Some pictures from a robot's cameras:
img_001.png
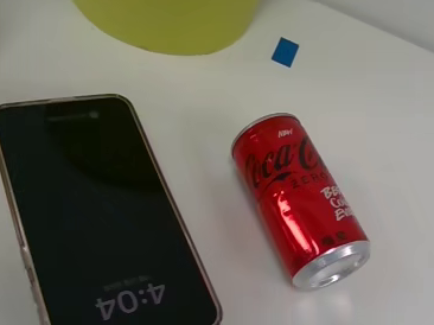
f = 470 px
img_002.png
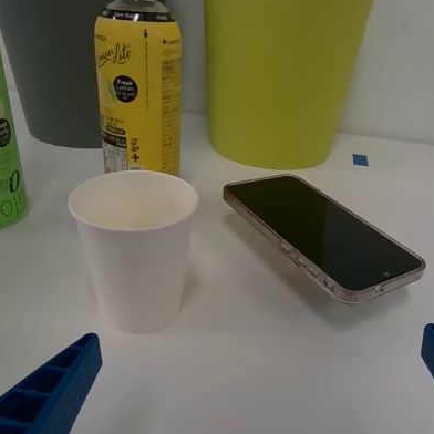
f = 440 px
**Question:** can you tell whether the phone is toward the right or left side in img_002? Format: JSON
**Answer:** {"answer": "right"}

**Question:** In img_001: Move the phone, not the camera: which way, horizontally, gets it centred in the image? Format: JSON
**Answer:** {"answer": "right"}

